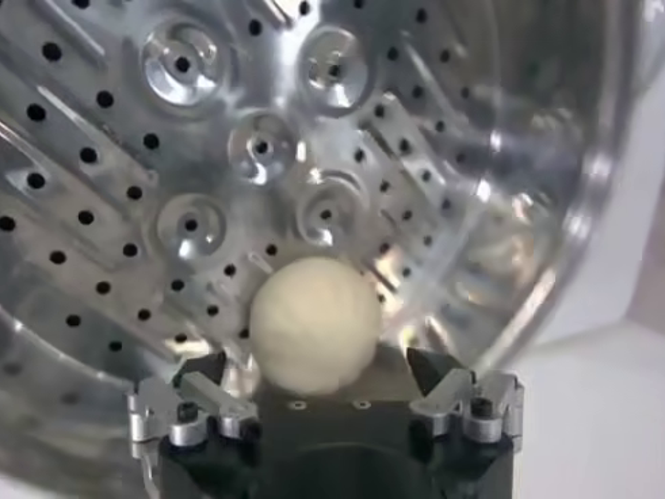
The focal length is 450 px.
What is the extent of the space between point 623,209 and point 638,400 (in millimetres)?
228

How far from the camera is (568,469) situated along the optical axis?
45.5 centimetres

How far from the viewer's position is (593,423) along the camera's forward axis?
51.1cm

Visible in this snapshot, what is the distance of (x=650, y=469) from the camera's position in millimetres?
458

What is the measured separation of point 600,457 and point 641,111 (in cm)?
37.6

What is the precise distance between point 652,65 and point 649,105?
0.043 metres

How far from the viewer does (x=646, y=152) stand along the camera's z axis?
1.807 ft

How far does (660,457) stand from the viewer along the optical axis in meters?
0.472

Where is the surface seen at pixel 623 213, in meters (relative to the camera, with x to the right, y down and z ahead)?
(0.356, -0.044, 0.573)

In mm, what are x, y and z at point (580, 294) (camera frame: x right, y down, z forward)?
(316, 58, 593)

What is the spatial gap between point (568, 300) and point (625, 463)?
193mm

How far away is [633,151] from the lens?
54.1cm

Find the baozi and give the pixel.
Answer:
(316, 326)

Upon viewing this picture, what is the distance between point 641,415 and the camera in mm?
523

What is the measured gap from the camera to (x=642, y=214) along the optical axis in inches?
23.26
